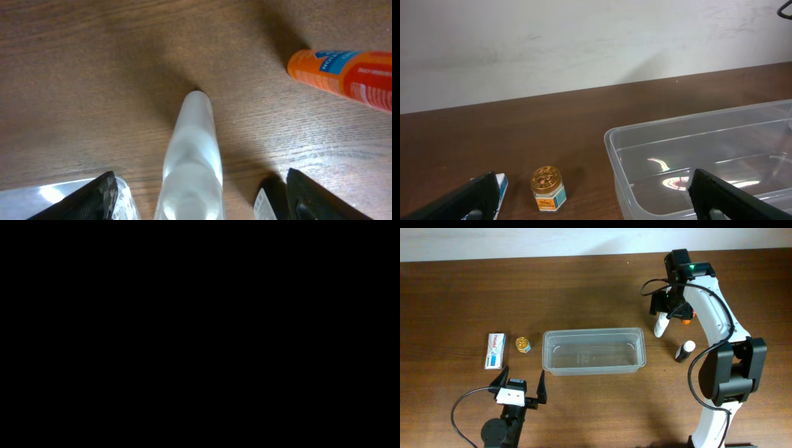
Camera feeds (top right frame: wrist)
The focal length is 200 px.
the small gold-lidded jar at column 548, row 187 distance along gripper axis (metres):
0.11
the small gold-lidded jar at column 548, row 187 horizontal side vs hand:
left
